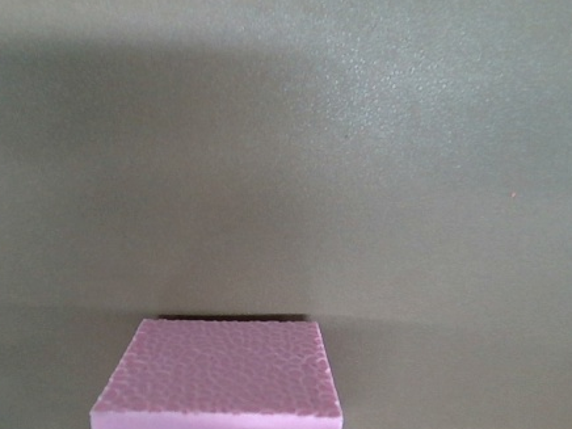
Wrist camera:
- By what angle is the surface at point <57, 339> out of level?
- about 0 degrees
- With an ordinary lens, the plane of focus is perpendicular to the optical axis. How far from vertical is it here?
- about 76 degrees
